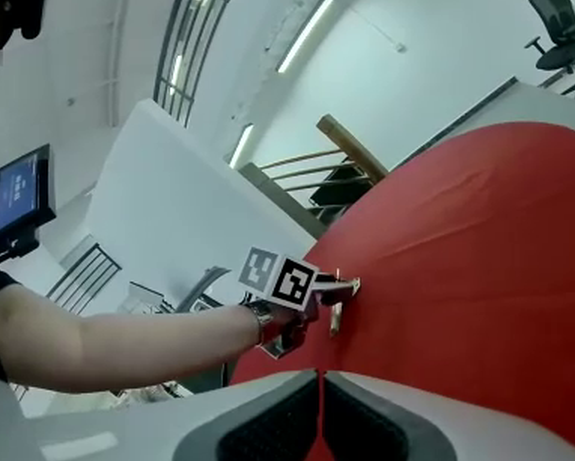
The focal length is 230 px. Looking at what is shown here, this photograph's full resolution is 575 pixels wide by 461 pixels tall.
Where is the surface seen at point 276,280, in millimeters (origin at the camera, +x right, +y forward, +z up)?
(-14, 272, -61)

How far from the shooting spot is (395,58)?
2.56 metres

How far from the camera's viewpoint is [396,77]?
270.3 cm

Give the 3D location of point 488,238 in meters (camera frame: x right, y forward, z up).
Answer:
(0.245, 0.216, -0.003)

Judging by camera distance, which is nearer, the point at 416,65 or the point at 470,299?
the point at 470,299

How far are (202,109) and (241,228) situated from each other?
2599mm

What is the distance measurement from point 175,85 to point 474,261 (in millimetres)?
4182

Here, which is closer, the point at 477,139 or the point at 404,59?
the point at 477,139

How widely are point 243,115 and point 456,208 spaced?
13.785ft

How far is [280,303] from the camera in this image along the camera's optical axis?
0.910 feet

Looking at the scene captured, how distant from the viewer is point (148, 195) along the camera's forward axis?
5.642 feet

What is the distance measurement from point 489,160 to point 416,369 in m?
0.39

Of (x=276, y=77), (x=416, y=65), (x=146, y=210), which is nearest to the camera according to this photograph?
(x=146, y=210)

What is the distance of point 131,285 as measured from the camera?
2255mm

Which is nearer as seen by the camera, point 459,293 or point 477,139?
point 459,293

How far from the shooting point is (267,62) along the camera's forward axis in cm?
310.2

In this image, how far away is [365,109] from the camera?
10.494 feet

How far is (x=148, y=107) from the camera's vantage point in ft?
4.06

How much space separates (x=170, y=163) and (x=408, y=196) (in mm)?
1375

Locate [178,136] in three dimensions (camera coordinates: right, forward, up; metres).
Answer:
(-0.622, 1.236, 0.537)

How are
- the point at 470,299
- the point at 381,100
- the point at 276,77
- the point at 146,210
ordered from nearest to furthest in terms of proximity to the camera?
1. the point at 470,299
2. the point at 146,210
3. the point at 381,100
4. the point at 276,77

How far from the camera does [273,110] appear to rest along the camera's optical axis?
3.92m

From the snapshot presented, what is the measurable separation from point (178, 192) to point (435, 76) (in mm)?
3369
